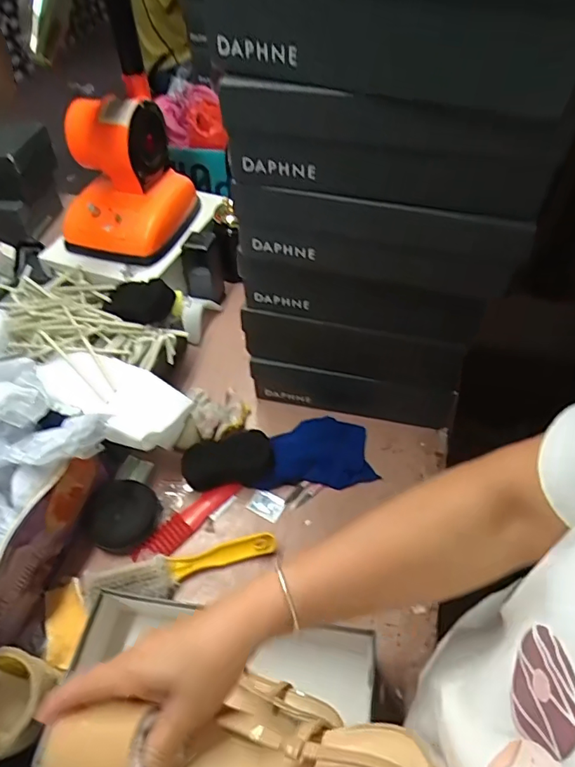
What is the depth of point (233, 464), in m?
0.671
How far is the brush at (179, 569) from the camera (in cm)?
60.8
